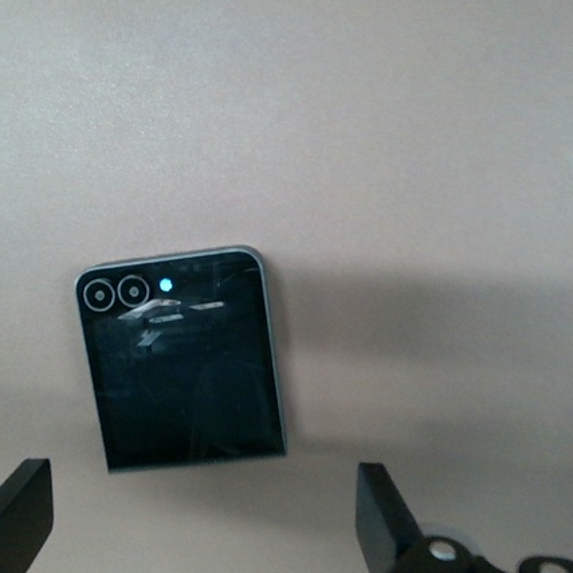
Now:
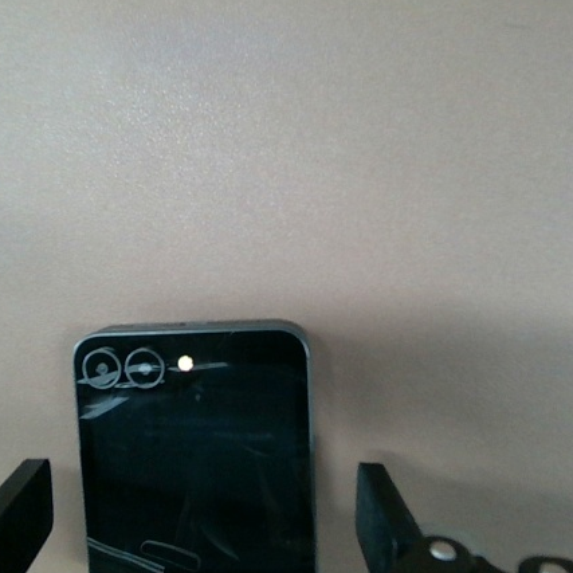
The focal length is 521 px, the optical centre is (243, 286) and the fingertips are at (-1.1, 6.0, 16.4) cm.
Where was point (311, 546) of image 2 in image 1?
[278, 419]
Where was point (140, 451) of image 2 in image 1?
[137, 359]
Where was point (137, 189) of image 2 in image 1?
[113, 148]
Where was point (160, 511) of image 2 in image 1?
[158, 407]
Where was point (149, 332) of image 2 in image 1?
[135, 262]
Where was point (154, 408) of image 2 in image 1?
[145, 324]
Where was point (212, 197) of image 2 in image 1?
[175, 150]
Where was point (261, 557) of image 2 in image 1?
[239, 435]
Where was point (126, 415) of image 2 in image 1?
[123, 331]
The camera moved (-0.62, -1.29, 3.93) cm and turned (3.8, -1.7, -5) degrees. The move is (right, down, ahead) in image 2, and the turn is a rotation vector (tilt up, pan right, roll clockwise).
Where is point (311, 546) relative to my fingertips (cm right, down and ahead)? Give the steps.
Match in image 1: (278, 419)
Lens distortion: small
With the camera's turn undone = (278, 419) rotated by (-3.8, 1.7, 5) degrees = (281, 460)
Disparity in y = 460 - 546 = -86 px
Pixels from centre = 460 - 286 = 174 px
Depth = (focal length * move down - pixels from centre * move ahead) / disparity = (521 * (-1.29) - 174 * 3.93) / (-86) = (-672.09 - 683.82) / (-86) = -1355.91 / (-86) = 15.8 cm
Right of the camera = (x - centre x) * depth / focal length = (311 - 243) * 15.8 / 521 = 2.1 cm
Down from the camera = (y - centre y) * depth / focal length = (546 - 286) * 15.8 / 521 = 7.9 cm
From the fingertips = (right, down, depth) - fingertips = (2.1, 7.9, 15.8) - (-1.1, 6.0, 16.4) = (3.2, 1.9, -0.6) cm
If I closed now, would that point be between the fingertips? no
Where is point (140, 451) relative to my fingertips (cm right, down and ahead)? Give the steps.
Match in image 1: (137, 359)
Lens distortion: small
With the camera's turn undone = (137, 359) rotated by (-3.8, 1.7, 5) degrees = (144, 385)
Disparity in y = 385 - 451 = -66 px
Pixels from centre = 385 - 286 = 99 px
Depth = (focal length * move down - pixels from centre * move ahead) / disparity = (521 * (-1.29) - 99 * 3.93) / (-66) = (-672.09 - 389.07) / (-66) = -1061.16 / (-66) = 16.1 cm
Right of the camera = (x - centre x) * depth / focal length = (140 - 243) * 16.1 / 521 = -3.2 cm
Down from the camera = (y - centre y) * depth / focal length = (451 - 286) * 16.1 / 521 = 5.1 cm
From the fingertips = (right, down, depth) - fingertips = (-3.2, 5.1, 16.1) - (-1.1, 6.0, 16.4) = (-2.1, -0.9, -0.3) cm
If I closed now, would that point be between the fingertips? maybe
